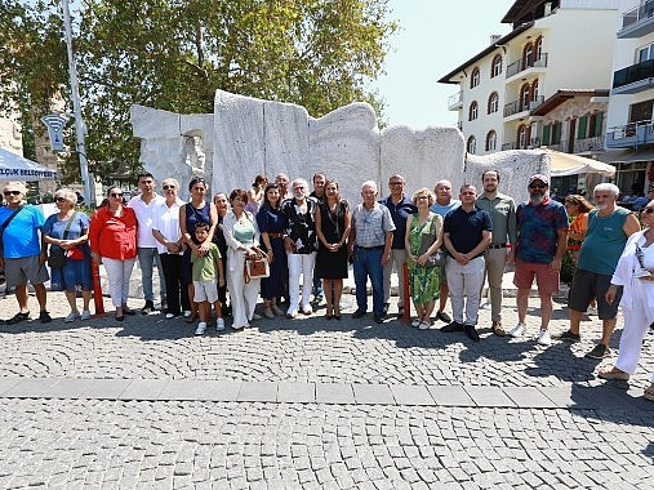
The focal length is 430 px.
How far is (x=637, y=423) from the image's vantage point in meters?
3.36

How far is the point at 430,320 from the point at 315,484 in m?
3.23

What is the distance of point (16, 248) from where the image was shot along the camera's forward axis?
5037 millimetres

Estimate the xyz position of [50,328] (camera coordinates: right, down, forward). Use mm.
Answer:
(-3439, 1036, 5150)

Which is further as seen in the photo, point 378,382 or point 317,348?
point 317,348

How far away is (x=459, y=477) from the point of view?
2646 mm

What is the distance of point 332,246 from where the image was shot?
5.37 meters

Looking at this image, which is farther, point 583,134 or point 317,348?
point 583,134

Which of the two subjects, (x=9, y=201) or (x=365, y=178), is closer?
(x=9, y=201)

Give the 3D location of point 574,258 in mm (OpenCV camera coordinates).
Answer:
(3994, 219, 7303)

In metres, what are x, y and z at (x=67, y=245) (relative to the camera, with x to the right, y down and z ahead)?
(-3.21, 0.01, 5.12)

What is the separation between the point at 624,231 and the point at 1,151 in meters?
11.2

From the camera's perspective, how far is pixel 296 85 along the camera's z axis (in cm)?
1377

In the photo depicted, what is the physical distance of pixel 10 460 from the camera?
2608 mm

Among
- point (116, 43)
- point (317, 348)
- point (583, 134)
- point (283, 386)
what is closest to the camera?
point (283, 386)

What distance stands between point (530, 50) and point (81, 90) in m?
30.8

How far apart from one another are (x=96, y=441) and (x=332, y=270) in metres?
3.29

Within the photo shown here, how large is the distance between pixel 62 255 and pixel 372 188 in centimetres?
395

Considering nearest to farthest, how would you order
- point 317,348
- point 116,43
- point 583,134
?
point 317,348 → point 116,43 → point 583,134

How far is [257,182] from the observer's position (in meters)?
6.70

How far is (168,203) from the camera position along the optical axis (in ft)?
17.9

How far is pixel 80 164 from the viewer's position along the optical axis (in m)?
12.9

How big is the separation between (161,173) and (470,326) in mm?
7593
